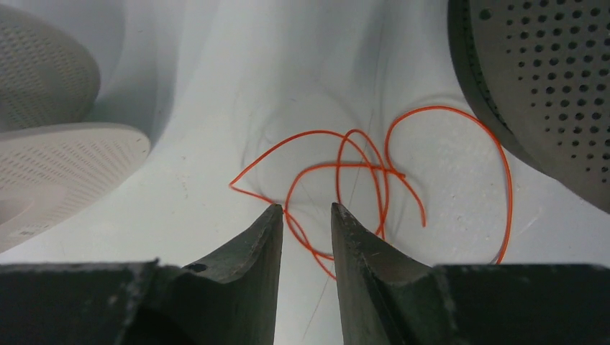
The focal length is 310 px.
Relative to the dark grey perforated spool @ (x=536, y=50), is the gripper on the right? (Y/N)

N.

left or right: which way does the perforated flange @ (x=66, y=162) go to reach the dark grey perforated spool @ (x=536, y=50)?

Right.

Picture-wise, is the perforated flange @ (x=66, y=162) up or down from the dark grey perforated spool @ (x=536, y=50)?

Down.

If the perforated flange @ (x=66, y=162) were pushed to the dark grey perforated spool @ (x=536, y=50), would it move closer to the viewer or farther from the viewer?

Closer.

